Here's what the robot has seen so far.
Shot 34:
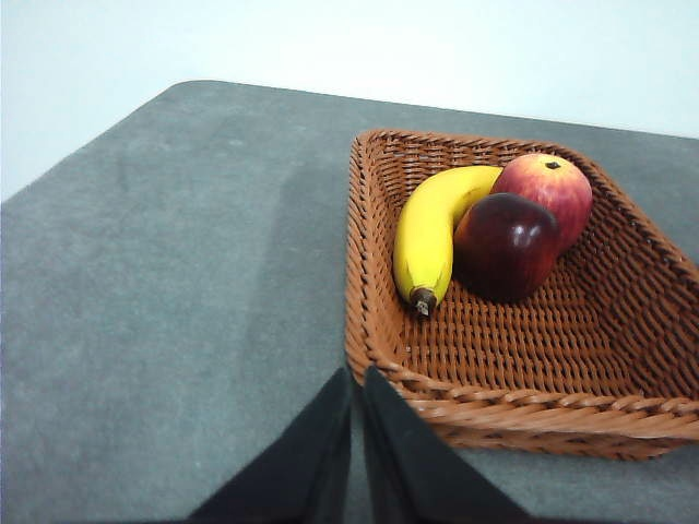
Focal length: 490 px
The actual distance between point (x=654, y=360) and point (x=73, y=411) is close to 302 mm.
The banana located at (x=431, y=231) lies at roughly 311 mm from the camera.
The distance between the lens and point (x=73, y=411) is 241 mm.
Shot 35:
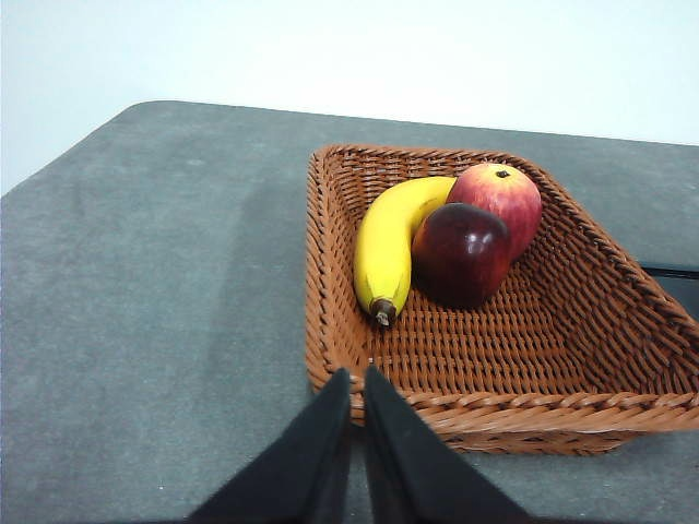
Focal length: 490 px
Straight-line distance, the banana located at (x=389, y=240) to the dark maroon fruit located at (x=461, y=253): 47 mm.
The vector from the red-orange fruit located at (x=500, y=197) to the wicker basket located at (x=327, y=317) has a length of 175 mm.
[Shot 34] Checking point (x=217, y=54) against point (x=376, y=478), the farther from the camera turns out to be point (x=217, y=54).
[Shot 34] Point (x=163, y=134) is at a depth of 545 mm.
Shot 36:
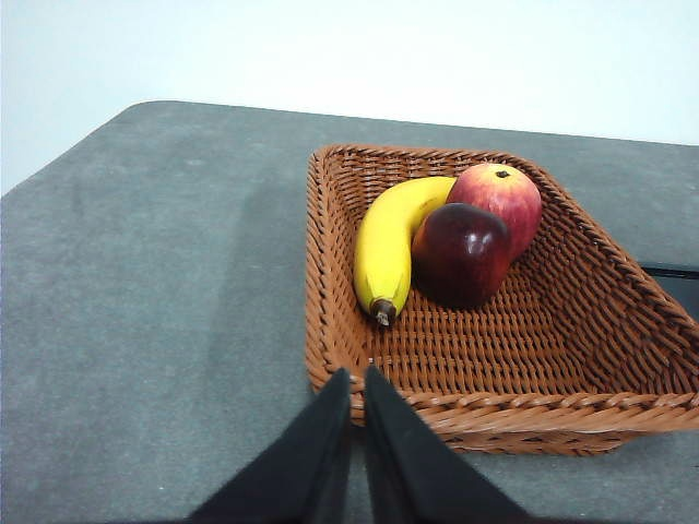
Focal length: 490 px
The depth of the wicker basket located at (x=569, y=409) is 202 mm.
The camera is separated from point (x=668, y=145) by 736 mm.
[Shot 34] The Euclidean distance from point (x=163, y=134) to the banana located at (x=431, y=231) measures 369 mm.
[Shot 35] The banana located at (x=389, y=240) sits 321 mm from the camera.
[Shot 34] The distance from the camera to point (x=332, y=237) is 396 mm.
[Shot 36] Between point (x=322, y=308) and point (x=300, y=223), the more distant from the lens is point (x=300, y=223).
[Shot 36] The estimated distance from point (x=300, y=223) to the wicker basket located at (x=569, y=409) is 294 mm.
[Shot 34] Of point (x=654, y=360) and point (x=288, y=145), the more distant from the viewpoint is point (x=288, y=145).
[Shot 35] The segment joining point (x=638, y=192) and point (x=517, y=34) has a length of 271 mm.
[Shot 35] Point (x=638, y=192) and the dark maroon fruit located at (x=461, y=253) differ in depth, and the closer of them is the dark maroon fruit located at (x=461, y=253).
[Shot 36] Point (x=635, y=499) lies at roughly 236 mm from the camera.
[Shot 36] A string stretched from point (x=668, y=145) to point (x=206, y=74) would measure 676 mm.
